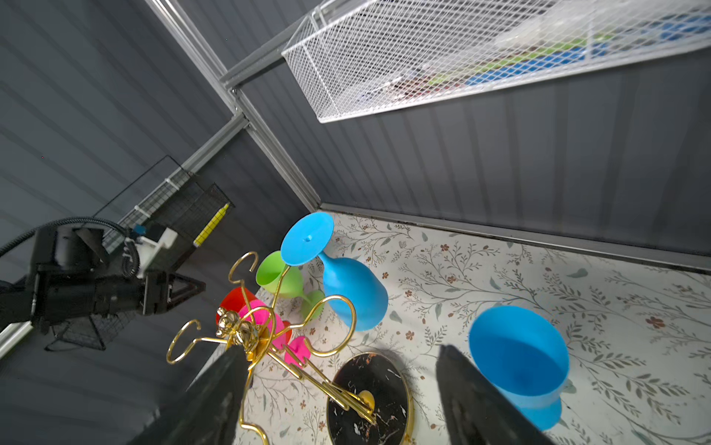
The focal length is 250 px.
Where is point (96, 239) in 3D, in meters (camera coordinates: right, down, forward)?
(-0.374, 0.033, 0.378)

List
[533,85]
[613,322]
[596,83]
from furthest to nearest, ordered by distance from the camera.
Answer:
1. [613,322]
2. [533,85]
3. [596,83]

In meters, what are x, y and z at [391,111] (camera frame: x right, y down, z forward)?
(0.095, -0.190, 0.480)

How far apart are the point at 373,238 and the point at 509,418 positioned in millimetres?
626

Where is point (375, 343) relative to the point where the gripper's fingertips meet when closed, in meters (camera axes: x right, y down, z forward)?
(0.067, 0.187, 0.403)

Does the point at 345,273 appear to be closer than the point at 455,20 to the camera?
No

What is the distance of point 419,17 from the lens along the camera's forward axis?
9.67 inches

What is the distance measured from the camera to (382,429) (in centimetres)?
38.7

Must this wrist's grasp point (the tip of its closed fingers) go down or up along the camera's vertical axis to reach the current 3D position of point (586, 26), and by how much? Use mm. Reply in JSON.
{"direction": "up", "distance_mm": 181}

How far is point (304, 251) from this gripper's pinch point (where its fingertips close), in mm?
202

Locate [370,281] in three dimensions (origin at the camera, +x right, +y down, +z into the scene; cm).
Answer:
(3.9, 8.5, 35.2)

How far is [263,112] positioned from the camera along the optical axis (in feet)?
2.414

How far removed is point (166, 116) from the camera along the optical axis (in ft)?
2.071

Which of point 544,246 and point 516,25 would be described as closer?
point 516,25

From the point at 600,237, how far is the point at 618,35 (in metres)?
0.391

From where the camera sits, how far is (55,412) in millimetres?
552

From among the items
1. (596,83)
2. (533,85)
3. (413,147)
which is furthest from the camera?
(413,147)

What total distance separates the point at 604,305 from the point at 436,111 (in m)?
0.371

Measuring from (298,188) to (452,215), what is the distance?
21.07 inches

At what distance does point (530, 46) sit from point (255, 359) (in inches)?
14.76

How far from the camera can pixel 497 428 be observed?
6.5 cm

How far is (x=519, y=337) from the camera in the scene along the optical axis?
0.971ft

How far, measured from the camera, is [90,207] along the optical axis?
21.84 inches

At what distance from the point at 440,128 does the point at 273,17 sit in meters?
0.368

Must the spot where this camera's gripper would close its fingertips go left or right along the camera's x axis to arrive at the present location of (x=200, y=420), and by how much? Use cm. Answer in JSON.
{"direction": "left", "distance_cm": 3.4}

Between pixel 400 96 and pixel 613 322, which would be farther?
pixel 613 322

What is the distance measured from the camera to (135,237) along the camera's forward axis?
42.9 cm
